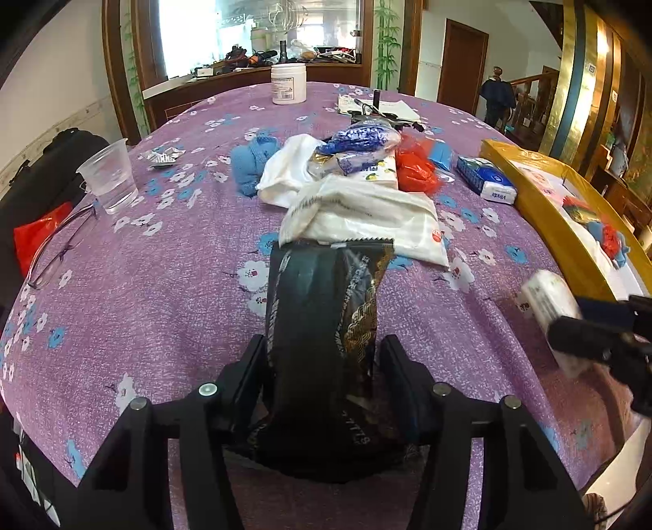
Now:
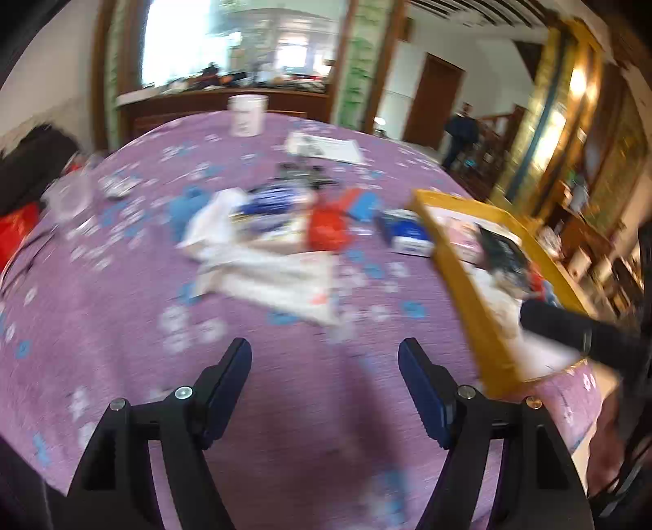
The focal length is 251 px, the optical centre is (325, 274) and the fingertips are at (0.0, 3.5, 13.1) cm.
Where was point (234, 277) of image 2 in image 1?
[332, 214]
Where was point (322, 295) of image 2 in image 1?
[436, 234]
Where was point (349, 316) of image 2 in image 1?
[461, 260]
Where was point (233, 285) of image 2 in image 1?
[332, 223]
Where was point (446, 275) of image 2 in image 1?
[536, 222]
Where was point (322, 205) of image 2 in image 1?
[407, 148]
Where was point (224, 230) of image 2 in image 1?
[306, 172]
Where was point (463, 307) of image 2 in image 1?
[560, 253]
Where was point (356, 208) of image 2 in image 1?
[434, 156]
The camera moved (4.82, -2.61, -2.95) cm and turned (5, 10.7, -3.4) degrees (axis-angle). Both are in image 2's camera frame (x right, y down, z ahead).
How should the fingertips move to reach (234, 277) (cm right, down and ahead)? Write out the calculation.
In image 1: (332, 214)
Lens distortion: too large to triangulate
Depth ~ 18.9 cm
Right of the camera ~ -7.2 cm
Down from the camera ~ 0.2 cm
Offset = (right, down, depth) - fingertips = (-7.2, 0.2, 18.9) - (0.0, 3.5, 13.1) = (-7.2, -3.3, 5.8) cm
Between the fingers? no
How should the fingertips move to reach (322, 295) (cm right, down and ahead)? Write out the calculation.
In image 1: (436, 234)
Lens distortion: too large to triangulate
Depth ~ 19.5 cm
Right of the camera = (x - centre x) * depth / focal length = (322 - 325) * 19.5 / 251 = -0.2 cm
Down from the camera = (y - centre y) * depth / focal length = (295 - 274) * 19.5 / 251 = 1.6 cm
Offset = (right, down, depth) - fingertips = (-0.2, 1.6, 19.5) - (0.0, 3.5, 13.1) = (-0.2, -1.9, 6.4) cm
Between the fingers? no
